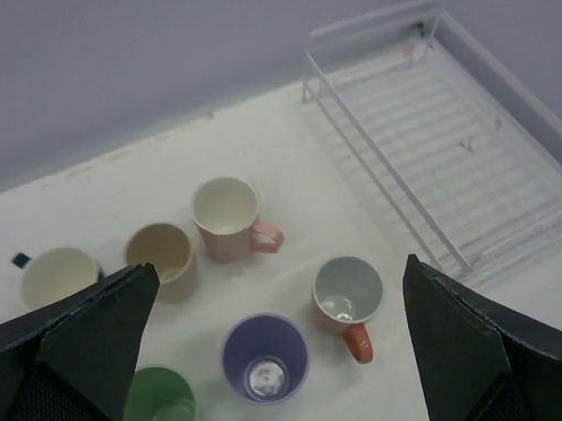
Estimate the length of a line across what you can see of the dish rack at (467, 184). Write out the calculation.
True span ≈ 50.8 cm
Opposite edges: (327, 26), (556, 240)
Span in the image = √((556 - 327)² + (240 - 26)²) = 313 px
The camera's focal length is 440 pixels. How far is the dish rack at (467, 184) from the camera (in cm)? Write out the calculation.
Depth = focal length × true span / span in the image = 440 × 50.8 / 313 = 71.4 cm
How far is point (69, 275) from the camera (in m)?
0.477
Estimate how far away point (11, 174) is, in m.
0.660
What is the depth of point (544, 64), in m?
0.693
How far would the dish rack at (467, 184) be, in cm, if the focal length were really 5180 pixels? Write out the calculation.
Depth = focal length × true span / span in the image = 5180 × 50.8 / 313 = 840.7 cm
